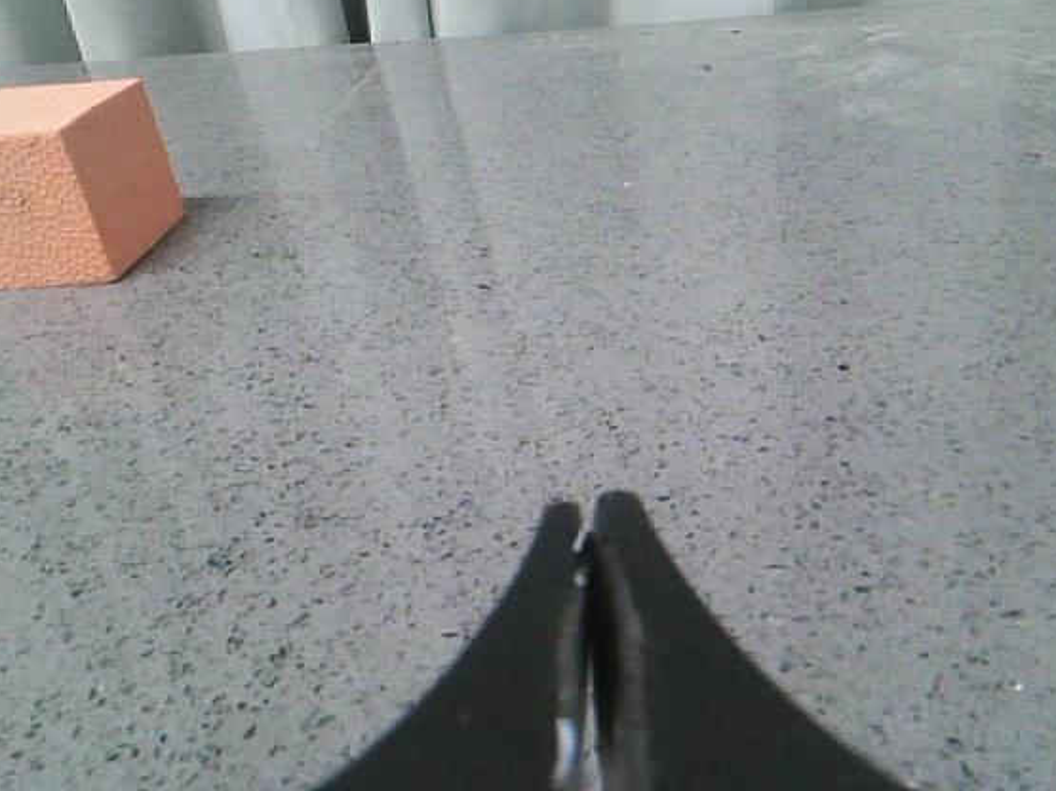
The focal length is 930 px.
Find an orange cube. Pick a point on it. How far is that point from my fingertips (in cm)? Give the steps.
Where the fingertips would meet: at (611, 569), depth ≈ 11.7 cm
Orange cube: at (84, 196), depth ≈ 33.5 cm
Forward = object depth - fingertip depth = 33.5 - 11.7 = 21.8 cm
Right of the fingertips ≈ -18.1 cm
Down from the fingertips ≈ -7.3 cm
Straight-line distance = sqrt(forward^2 + right^2 + down^2) = sqrt(21.8^2 + (-18.1)^2 + (-7.3)^2) = 29.3 cm
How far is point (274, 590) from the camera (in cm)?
21.0
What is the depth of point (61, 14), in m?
0.697
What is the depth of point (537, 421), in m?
0.256
